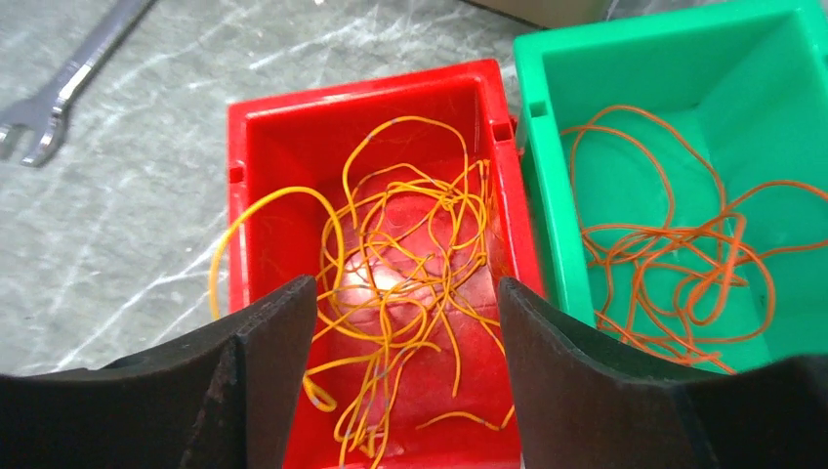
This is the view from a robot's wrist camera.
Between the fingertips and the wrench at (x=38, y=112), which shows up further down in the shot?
The fingertips.
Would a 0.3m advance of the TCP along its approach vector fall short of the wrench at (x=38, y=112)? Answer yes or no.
No.
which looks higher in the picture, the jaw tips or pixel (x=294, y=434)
The jaw tips.
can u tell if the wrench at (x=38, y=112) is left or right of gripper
left
